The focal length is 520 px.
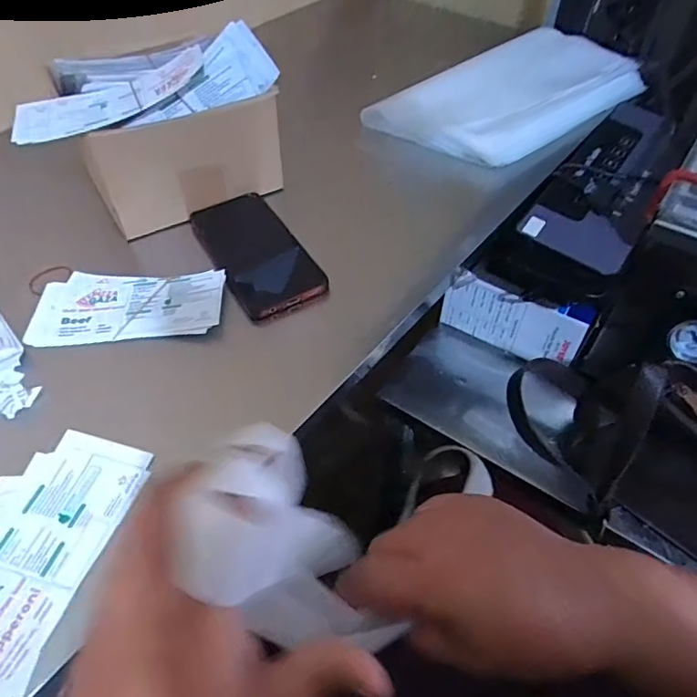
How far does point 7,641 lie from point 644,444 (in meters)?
0.52

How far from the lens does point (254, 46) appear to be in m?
0.46

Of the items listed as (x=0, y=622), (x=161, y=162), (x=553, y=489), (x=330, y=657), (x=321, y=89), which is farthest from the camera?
(x=321, y=89)

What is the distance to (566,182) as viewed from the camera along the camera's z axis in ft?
1.85

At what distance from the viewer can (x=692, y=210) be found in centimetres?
46.6

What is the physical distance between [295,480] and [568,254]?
0.38m

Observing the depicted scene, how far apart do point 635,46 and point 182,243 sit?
100.6cm

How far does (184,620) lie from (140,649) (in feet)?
0.07

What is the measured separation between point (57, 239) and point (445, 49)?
667 millimetres

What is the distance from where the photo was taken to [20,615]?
30.0 centimetres

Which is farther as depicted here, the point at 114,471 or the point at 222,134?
the point at 222,134

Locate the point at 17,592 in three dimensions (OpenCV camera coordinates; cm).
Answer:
(-19.5, 14.4, 30.8)

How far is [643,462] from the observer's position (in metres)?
0.51

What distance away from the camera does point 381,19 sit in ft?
2.86

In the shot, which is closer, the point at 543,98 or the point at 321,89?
the point at 543,98

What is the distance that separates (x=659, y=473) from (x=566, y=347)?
0.565 ft

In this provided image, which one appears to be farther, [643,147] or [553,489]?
[643,147]

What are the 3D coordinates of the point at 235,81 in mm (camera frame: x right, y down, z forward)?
(-102, -241, 473)

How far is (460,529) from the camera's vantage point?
0.24 metres

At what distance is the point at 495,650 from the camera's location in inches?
8.69

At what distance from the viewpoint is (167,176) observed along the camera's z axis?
1.648 ft

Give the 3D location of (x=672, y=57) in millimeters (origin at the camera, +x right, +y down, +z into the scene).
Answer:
(620, -555, 1000)

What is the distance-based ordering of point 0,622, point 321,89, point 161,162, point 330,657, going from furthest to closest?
1. point 321,89
2. point 161,162
3. point 0,622
4. point 330,657
